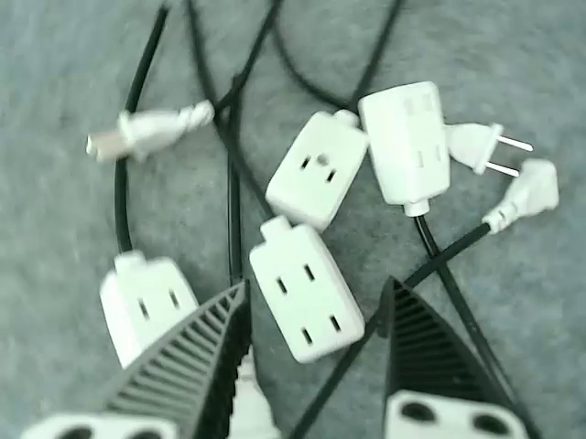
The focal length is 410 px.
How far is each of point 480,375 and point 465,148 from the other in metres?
0.138

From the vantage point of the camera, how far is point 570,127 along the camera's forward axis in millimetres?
219

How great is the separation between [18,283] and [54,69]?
0.344 ft

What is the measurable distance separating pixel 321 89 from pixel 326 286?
106mm

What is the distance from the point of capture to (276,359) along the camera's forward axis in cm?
17.8

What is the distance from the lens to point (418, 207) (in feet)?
0.612

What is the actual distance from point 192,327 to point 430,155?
5.05 inches

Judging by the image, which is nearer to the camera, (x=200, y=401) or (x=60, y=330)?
(x=200, y=401)

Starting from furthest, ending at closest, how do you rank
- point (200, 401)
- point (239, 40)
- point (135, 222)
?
1. point (239, 40)
2. point (135, 222)
3. point (200, 401)

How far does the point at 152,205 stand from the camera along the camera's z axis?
19.0 centimetres

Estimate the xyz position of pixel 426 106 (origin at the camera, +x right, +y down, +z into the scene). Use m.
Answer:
(0.059, -0.050, 0.181)

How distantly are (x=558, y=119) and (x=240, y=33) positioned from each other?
0.174 meters

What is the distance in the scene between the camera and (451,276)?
7.55 inches

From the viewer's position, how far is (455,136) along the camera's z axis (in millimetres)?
199

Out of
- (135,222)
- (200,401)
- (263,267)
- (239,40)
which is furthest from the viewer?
(239,40)

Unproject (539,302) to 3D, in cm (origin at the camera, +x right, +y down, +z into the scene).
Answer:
(11.7, 3.9, 19.5)

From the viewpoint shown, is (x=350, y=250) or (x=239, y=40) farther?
(x=239, y=40)

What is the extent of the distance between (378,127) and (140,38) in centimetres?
13.0

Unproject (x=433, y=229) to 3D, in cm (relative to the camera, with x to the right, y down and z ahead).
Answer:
(6.8, 0.4, 19.9)

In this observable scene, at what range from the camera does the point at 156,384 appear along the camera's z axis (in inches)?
3.29

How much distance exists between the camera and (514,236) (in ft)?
0.663

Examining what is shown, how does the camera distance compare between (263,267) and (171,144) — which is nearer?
(263,267)

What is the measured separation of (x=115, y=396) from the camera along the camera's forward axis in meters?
0.080
